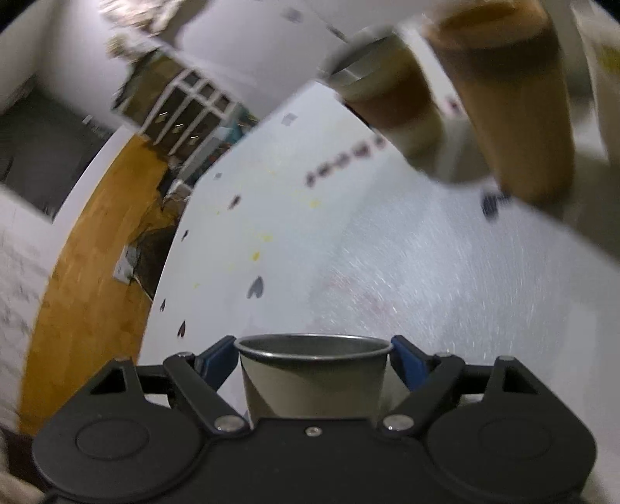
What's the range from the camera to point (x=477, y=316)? Point (x=477, y=316) sits about 147 mm away.
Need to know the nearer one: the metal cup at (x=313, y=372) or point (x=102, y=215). The metal cup at (x=313, y=372).
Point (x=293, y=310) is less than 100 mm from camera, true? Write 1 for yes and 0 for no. 0
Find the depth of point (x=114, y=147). Around 1109 mm.
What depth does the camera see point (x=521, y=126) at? Close to 104 mm.
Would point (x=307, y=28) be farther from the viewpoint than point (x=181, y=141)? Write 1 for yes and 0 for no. 0
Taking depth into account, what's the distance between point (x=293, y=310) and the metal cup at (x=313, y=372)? About 161 mm apart.
